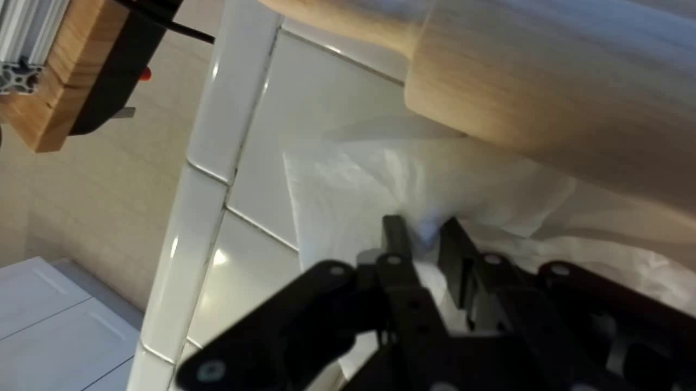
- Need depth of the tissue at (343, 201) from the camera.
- approx. 19.2 cm
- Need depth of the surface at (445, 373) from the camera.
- approx. 7.3 cm
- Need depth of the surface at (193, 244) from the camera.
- approx. 26.5 cm
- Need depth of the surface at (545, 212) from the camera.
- approx. 17.2 cm
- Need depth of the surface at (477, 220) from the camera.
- approx. 17.5 cm
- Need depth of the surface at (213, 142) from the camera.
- approx. 24.0 cm
